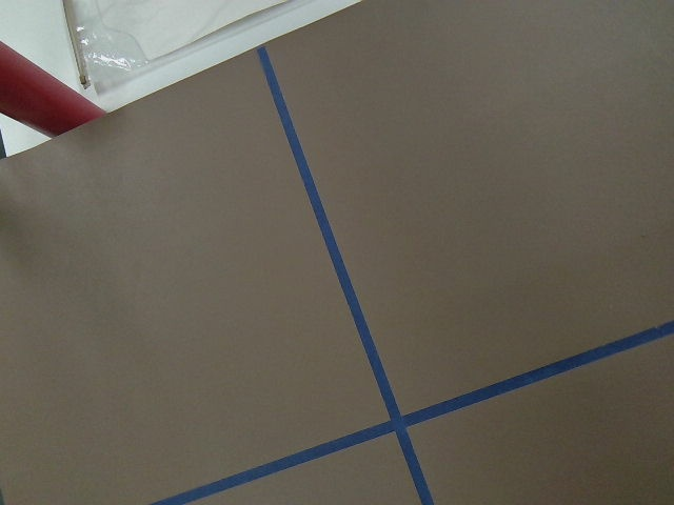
How far is the spot at pixel 321,385 from where the picture was taken? A rough figure will do. Don't use digits. Four hundred fifty-four millimetres.
The spot at pixel 613,416 vs the spot at pixel 212,330: is the first one farther from the camera? No.
For the spot at pixel 336,47 and the spot at pixel 618,217, which is farther from the camera? The spot at pixel 336,47.
What is the distance between the camera and the spot at pixel 484,350? A rough figure will do. Don't use digits. Four hundred thirty-five millimetres.
Find the distance between the spot at pixel 199,356 and the camera. A rough figure will do. Don't use digits. Four hundred seventy-seven millimetres.
what is distance between the spot at pixel 484,350 and the spot at pixel 199,356
A rough figure will do. Don't use digits. Two hundred sixty-nine millimetres.
